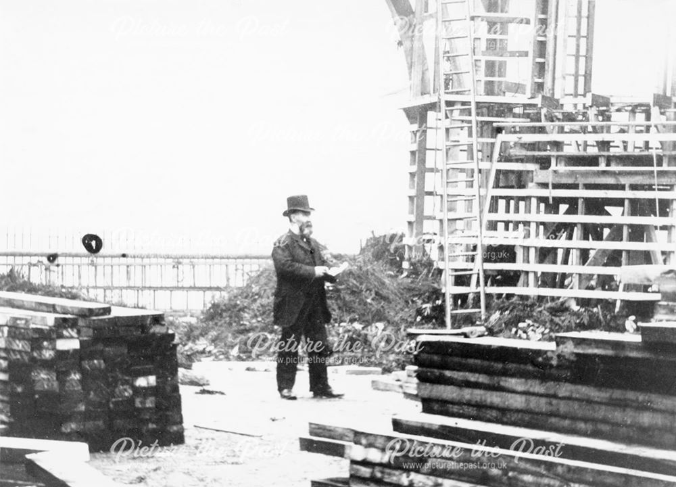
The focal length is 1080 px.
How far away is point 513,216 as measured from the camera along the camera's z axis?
609 inches

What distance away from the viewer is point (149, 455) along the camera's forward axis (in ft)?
27.7

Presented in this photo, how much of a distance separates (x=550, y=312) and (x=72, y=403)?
27.0ft

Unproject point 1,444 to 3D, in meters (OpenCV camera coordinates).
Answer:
(-2.29, 1.36, 7.35)

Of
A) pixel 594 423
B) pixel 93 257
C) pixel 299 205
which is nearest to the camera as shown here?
pixel 594 423

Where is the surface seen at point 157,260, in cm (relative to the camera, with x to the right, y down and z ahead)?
(-330, 30, 1981)

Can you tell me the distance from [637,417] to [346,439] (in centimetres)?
247

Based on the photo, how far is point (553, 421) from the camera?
20.1 feet

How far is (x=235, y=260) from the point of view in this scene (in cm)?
1977

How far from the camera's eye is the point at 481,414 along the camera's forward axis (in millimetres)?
6570

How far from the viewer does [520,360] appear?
632 cm

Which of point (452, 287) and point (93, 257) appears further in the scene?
point (93, 257)

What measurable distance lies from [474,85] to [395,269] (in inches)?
141

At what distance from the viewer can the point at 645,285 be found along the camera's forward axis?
47.0 feet

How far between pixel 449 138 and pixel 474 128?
222 centimetres

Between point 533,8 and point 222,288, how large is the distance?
7289 mm

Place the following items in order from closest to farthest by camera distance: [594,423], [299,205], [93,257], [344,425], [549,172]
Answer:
[594,423] < [344,425] < [299,205] < [549,172] < [93,257]

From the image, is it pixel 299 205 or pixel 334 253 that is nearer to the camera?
pixel 299 205

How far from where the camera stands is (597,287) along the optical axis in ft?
49.5

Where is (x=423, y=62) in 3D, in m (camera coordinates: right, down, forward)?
(1.48, -3.12, 18.67)

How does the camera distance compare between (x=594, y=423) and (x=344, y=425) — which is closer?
(x=594, y=423)

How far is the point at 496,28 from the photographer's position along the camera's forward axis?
1719cm

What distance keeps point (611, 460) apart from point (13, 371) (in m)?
4.68
